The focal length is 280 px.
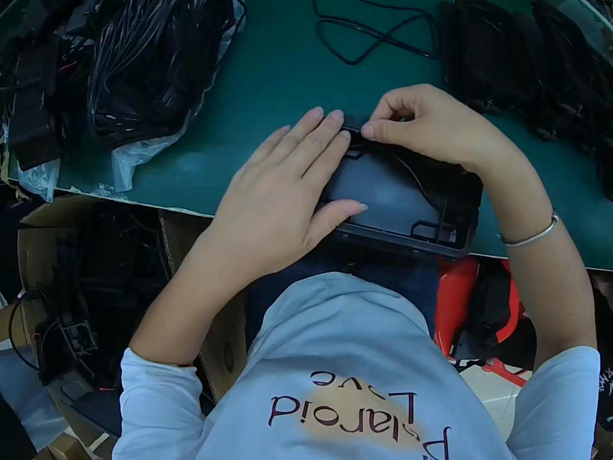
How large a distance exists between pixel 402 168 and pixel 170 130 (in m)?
0.243

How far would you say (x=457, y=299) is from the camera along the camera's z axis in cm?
59.1

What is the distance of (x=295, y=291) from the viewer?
1.485 ft

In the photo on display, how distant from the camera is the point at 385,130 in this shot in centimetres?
21.9

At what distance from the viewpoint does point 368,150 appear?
10.73 inches

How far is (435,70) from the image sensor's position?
289 mm

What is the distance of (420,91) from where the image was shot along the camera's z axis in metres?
0.194

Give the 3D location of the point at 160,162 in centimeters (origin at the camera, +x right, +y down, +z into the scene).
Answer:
(-17.7, -7.9, 29.2)

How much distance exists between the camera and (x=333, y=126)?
9.21 inches

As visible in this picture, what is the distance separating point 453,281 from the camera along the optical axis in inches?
23.40

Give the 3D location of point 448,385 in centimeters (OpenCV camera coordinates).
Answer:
(14.3, 16.5, 22.7)

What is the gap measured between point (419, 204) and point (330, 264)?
0.256 m

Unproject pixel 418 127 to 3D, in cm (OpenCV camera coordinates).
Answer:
(8.7, -8.1, 19.5)

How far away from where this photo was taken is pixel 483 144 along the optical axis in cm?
16.4
